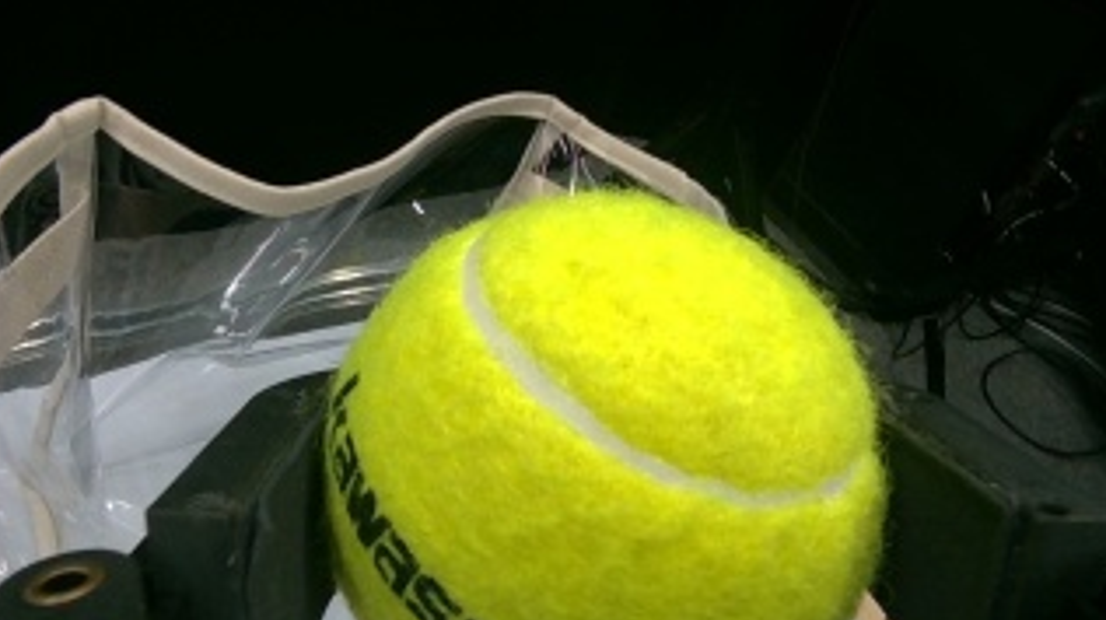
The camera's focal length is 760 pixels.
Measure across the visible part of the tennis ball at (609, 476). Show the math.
True size ≈ 6.0 cm
Edge pixels: (327, 476), (883, 476)
Size in the image = 883 - 327 = 556 px
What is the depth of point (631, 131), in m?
1.48
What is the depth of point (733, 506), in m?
0.07
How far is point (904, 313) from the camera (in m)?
1.56
